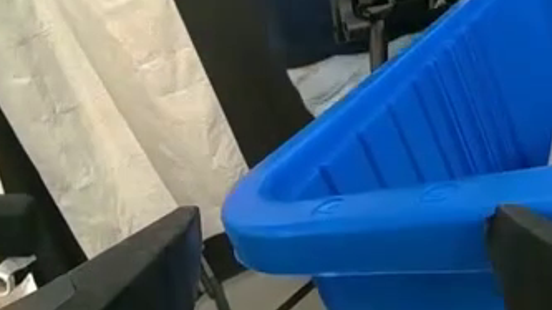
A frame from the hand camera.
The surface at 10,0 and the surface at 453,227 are 2.477 metres apart.
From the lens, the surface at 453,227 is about 0.117 metres away.
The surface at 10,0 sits 2.228 metres from the camera.
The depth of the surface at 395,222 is 0.126 metres.
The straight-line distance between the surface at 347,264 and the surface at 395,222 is 0.022 metres.
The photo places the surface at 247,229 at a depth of 0.156 metres.
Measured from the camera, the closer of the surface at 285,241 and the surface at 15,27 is the surface at 285,241.
